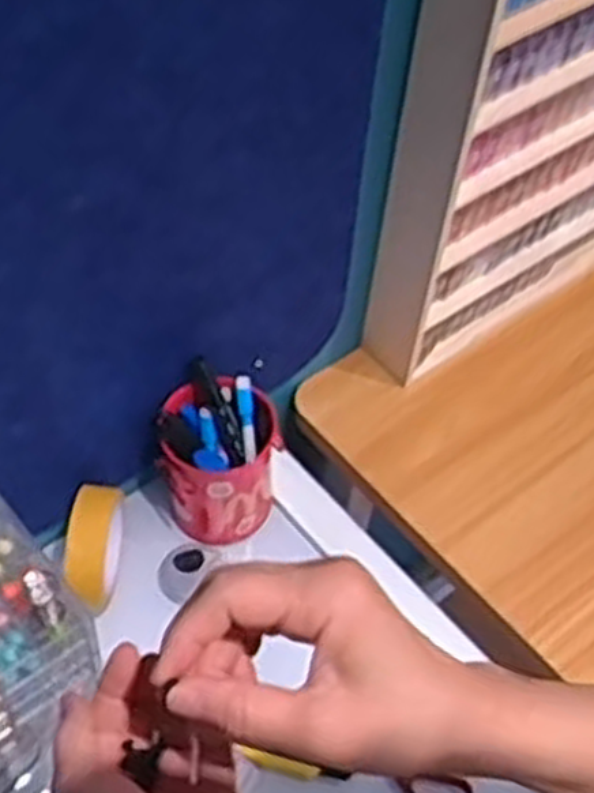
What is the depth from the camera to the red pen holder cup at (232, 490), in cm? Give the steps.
Edges: (194, 384), (195, 540)
True span across the line of sight ≈ 12.9 cm
Apparent span = sqrt((195 - 194)^2 + (540 - 384)^2) = 156 px
Focal length ≈ 1080 px
Distance = focal length * true span / apparent span = 1080 * 12.9 / 156 = 89.3 cm
